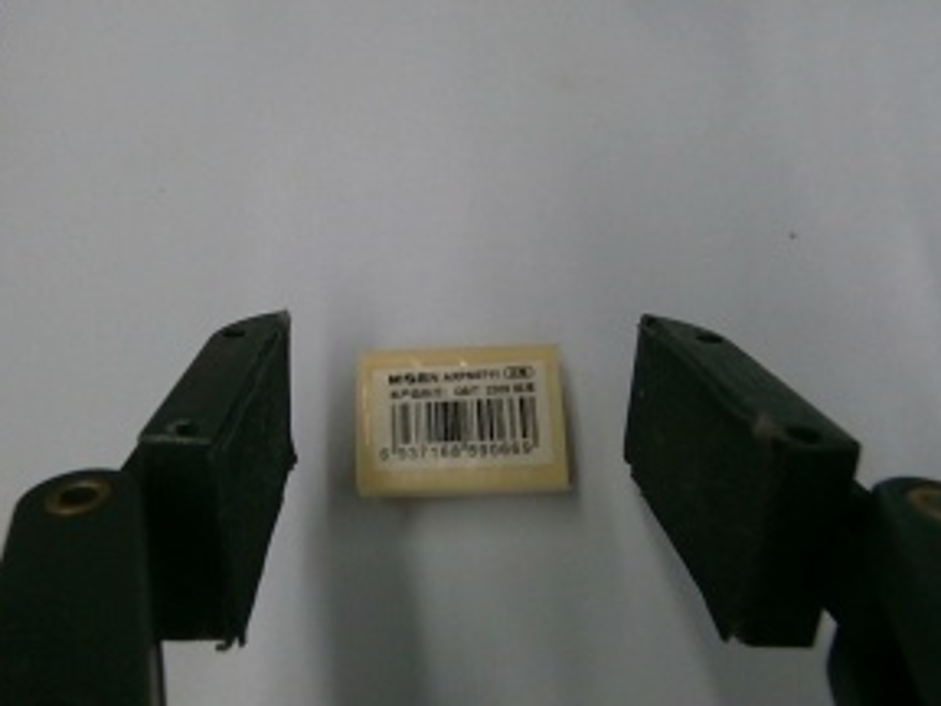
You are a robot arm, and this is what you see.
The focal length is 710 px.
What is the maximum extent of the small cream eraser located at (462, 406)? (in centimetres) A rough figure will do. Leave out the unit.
3
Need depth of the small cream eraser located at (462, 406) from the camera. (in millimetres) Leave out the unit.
111
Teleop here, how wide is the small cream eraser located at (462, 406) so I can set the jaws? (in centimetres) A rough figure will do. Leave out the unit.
2
